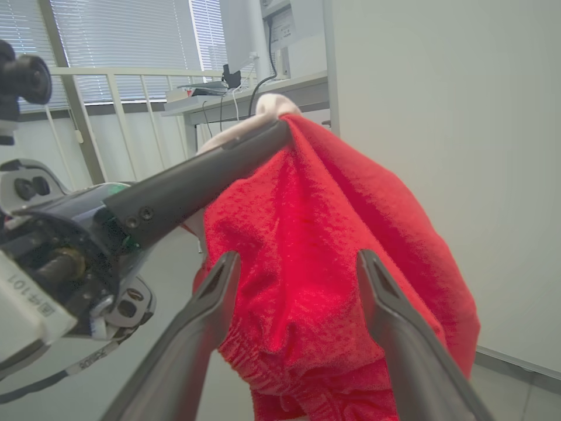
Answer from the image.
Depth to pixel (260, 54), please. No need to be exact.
42 inches
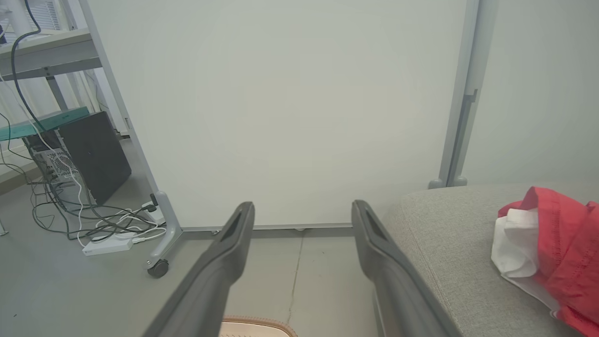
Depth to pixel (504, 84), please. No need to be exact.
25 inches
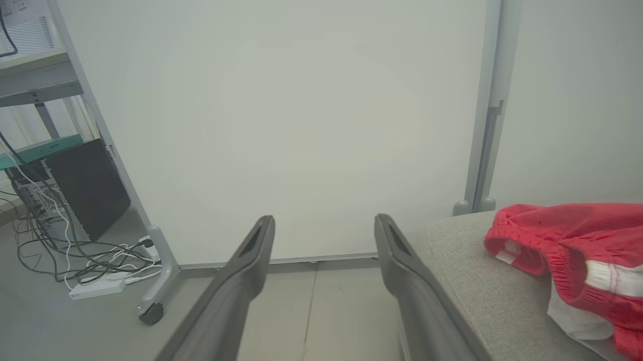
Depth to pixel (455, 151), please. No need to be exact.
26 inches
